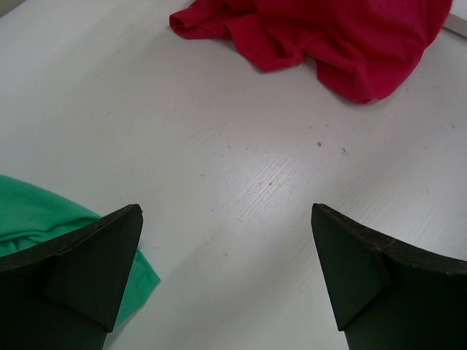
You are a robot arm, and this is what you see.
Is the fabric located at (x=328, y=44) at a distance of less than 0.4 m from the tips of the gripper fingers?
yes

